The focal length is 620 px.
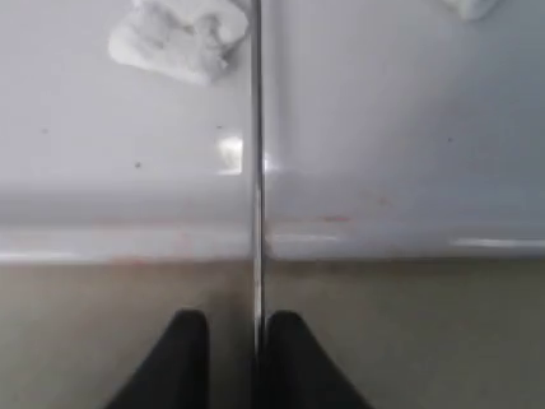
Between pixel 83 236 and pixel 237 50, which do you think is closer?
pixel 83 236

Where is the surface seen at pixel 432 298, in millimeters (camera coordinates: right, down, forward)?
(34, 20, 139)

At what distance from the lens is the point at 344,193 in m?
0.140

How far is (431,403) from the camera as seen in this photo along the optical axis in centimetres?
13.2

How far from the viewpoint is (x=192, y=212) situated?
13.1 centimetres

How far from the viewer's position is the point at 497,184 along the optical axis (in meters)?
0.147

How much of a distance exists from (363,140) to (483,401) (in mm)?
60

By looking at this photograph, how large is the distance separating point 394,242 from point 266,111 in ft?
0.133

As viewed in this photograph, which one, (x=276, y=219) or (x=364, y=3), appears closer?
(x=276, y=219)

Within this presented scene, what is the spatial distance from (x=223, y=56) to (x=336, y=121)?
30mm

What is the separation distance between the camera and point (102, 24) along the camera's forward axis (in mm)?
141

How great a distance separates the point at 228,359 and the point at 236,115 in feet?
0.175

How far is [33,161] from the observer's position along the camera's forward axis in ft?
0.427

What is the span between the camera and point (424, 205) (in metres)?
0.141

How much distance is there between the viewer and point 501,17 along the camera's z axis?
0.160 metres

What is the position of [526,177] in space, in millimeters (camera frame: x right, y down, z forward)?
(58, -6, 149)

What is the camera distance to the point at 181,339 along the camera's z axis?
0.101 m

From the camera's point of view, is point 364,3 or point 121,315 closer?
point 121,315

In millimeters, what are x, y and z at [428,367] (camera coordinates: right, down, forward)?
(32, 34, 134)

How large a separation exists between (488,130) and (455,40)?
24 mm
